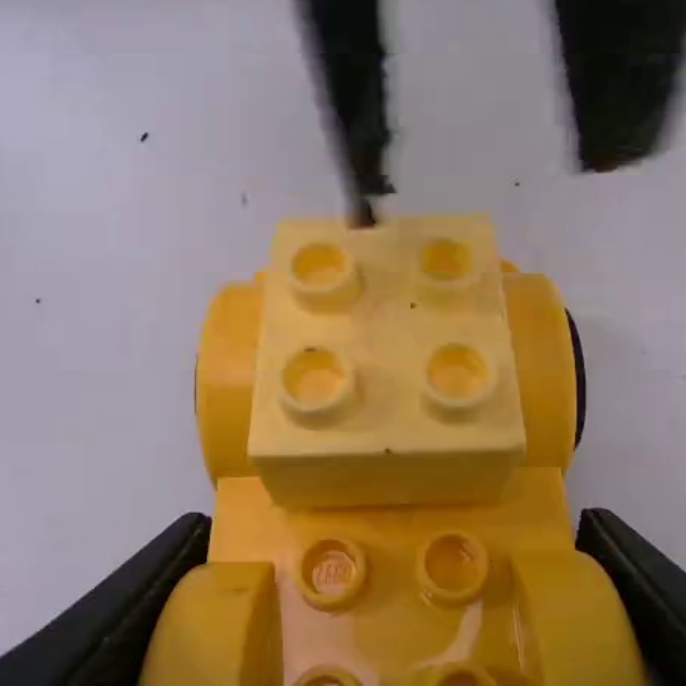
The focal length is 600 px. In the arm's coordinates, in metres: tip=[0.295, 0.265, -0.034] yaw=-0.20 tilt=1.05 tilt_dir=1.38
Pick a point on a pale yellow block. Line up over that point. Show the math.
Pale yellow block: at (387, 314)
Going straight down, the gripper lands at: (404, 546)
Gap right in the picture ≈ -0.001 m
Gap up in the picture ≈ 0.021 m
Picture right, in the arm's axes = (cos(yaw), sin(yaw)) = (cos(-0.20), sin(-0.20)) = (0.980, -0.199)
Picture up, in the arm's axes = (-sin(yaw), cos(yaw)) = (0.199, 0.980)
Move = gap right × picture right + gap up × picture up = -0.001 × (0.980, -0.199) + 0.021 × (0.199, 0.980) = (0.003, 0.021) m
New position = tip + move = (0.295, 0.265) + (0.003, 0.021) = (0.298, 0.286) m
Distance to move = √(0.003² + 0.021²) = 0.021 m
Lined up already (within 0.02 m)? 0.021 ≥ 0.02, so no
